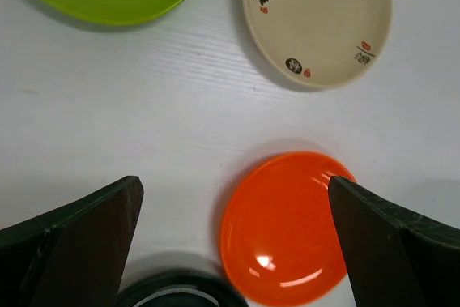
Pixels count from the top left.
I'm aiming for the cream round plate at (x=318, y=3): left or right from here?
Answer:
right
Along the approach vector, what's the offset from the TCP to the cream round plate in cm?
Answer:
20.7
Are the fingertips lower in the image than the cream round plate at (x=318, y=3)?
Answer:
yes
